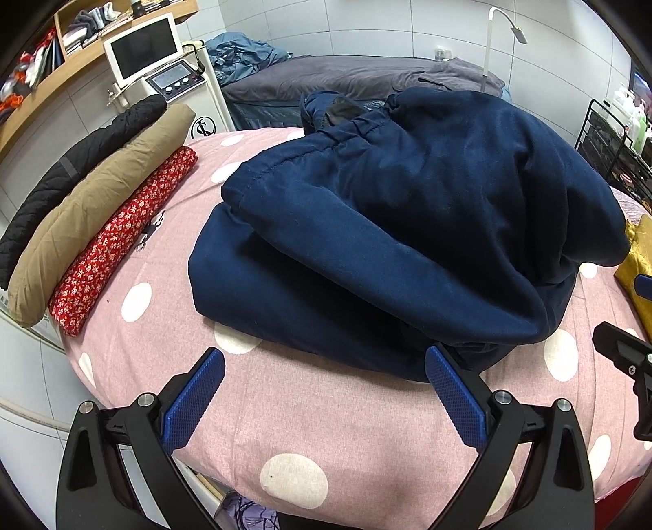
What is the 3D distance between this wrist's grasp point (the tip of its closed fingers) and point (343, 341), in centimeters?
7.7

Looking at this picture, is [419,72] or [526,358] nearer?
[526,358]

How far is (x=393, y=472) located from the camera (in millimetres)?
172

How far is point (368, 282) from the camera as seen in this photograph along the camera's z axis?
0.511 feet

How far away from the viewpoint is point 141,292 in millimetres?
324

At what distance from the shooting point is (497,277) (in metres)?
0.138

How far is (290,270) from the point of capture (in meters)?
0.217

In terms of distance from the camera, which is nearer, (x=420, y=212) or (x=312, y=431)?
(x=420, y=212)

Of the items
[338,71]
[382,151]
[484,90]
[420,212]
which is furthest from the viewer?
[338,71]

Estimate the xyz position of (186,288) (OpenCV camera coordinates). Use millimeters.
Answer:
(-198, 22, 315)

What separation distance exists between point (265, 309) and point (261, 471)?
16.8 centimetres

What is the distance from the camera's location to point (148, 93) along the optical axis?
602 millimetres

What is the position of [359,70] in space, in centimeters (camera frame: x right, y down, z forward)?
(14.7, -90.5, 83.8)

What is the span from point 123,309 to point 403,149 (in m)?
0.450

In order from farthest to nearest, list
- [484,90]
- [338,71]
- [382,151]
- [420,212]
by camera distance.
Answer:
[338,71]
[484,90]
[382,151]
[420,212]

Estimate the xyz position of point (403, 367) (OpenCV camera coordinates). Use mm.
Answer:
(67, 81, 198)

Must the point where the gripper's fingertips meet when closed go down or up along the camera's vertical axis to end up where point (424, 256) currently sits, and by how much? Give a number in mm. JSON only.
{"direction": "up", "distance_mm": 47}

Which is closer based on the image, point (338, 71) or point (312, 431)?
point (312, 431)

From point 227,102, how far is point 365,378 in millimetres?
1679

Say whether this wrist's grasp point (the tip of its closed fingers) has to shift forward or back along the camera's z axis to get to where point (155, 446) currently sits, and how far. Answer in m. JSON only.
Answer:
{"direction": "back", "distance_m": 0.087}

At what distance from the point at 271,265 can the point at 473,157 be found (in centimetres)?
18.5

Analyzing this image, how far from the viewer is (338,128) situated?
0.213m

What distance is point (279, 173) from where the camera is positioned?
0.591 ft

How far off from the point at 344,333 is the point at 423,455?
0.480 feet

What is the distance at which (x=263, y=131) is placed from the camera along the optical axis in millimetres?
555

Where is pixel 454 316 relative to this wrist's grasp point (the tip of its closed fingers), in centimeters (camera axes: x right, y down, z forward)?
(8.3, -0.7, 1.4)

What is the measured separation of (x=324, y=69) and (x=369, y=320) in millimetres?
1313
